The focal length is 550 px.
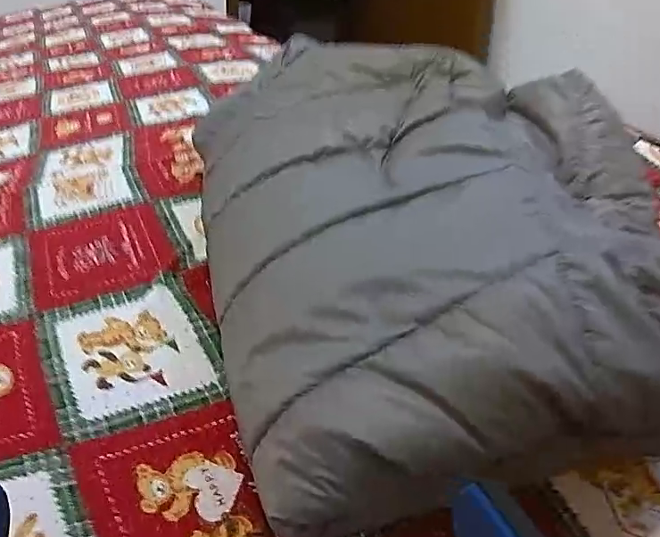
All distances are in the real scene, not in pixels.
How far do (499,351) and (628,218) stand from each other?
0.14 metres

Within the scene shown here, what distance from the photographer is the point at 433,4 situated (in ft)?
7.85

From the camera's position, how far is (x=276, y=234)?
0.793 ft

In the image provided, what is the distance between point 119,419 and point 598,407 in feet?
0.67

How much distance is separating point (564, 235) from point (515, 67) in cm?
228.5

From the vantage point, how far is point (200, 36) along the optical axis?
772 mm

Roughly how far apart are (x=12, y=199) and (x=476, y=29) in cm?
228.3

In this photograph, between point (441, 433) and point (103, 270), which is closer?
point (441, 433)

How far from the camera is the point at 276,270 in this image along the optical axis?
22.6 centimetres

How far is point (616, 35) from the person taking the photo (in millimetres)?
1664

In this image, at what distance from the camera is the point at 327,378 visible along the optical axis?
0.18 metres

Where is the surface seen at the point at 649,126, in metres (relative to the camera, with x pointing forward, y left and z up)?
(1.656, -1.140, 0.515)

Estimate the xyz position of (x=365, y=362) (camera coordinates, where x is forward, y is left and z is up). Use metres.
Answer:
(0.183, -0.012, -0.031)

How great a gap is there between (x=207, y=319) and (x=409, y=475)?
0.15 metres

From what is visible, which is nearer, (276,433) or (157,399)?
(276,433)

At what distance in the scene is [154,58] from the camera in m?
0.68

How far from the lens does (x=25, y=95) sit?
0.57 metres

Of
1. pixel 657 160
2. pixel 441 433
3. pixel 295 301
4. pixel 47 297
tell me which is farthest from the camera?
pixel 657 160

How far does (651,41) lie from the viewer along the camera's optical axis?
153.6cm

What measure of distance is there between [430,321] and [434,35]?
8.552ft

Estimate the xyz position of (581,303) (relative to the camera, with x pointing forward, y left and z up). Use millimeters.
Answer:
(189, -94, -11)

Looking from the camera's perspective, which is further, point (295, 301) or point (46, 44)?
point (46, 44)

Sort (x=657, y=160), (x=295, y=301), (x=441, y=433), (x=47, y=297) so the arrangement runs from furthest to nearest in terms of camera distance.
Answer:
1. (x=657, y=160)
2. (x=47, y=297)
3. (x=295, y=301)
4. (x=441, y=433)
